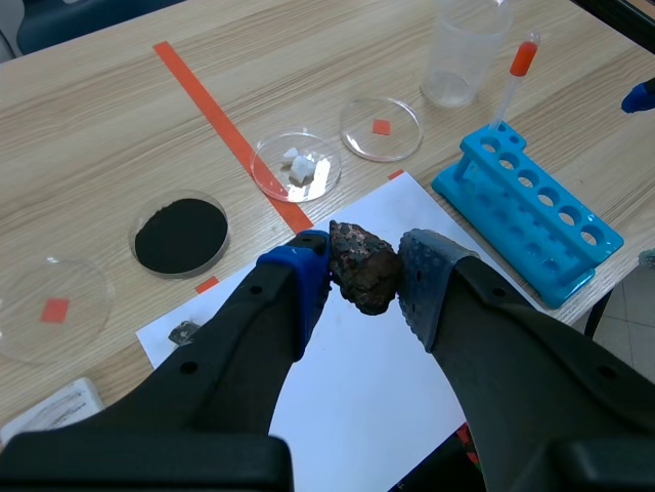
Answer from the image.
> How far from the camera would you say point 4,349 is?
12.4 in.
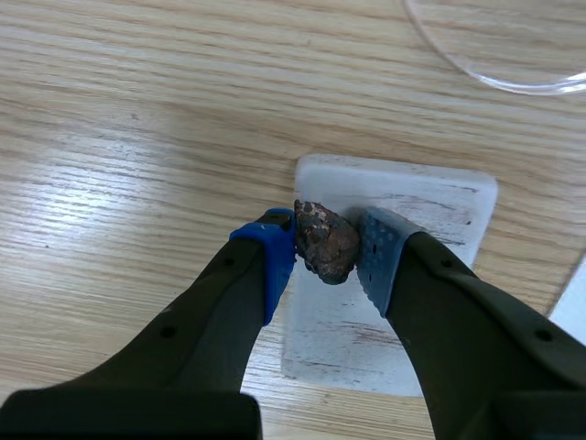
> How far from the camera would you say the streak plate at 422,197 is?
4.3 in.
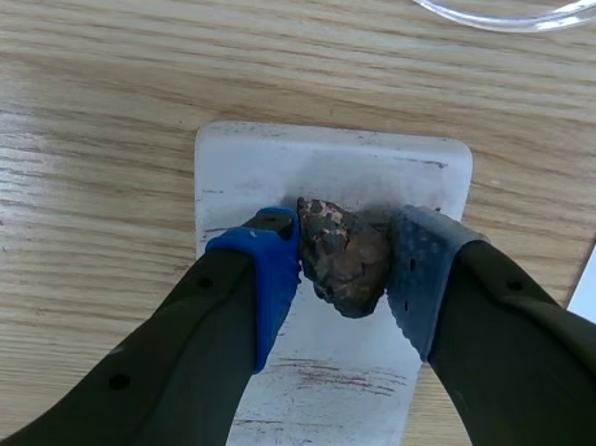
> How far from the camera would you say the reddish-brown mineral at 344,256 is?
5.0 in.
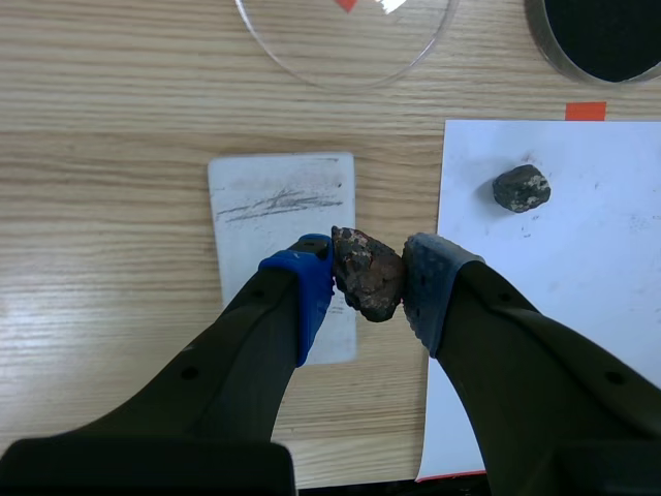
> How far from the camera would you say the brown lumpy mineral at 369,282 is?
5.1 in.
